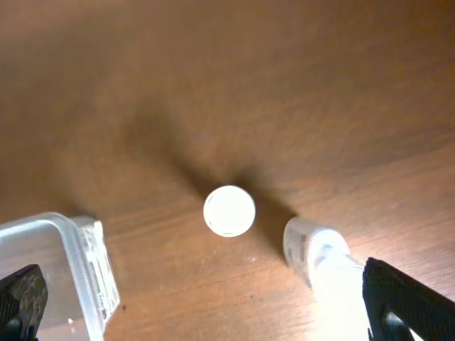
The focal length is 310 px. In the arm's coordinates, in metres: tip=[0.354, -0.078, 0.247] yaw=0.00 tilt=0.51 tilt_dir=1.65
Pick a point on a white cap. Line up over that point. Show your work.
White cap: at (228, 208)
Spot straight below the gripper: (202, 219)
Error right in the picture ≈ 0.020 m
Error up in the picture ≈ 0.017 m
Picture right, in the arm's axes = (cos(yaw), sin(yaw)) = (cos(0.00), sin(0.00)) = (1.000, 0.000)
Picture up, in the arm's axes = (-sin(yaw), cos(yaw)) = (0.000, 1.000)
Move = error right · picture right + error up · picture up = 0.020 · (1.000, 0.000) + 0.017 · (0.000, 1.000) = (0.020, 0.017) m
Goal = tip + move = (0.354, -0.078) + (0.020, 0.017) = (0.374, -0.061) m
Distance to move = √(0.020² + 0.017²) = 0.026 m
Lined up before moving (within 0.02 m)? 0.026 ≥ 0.02, so no
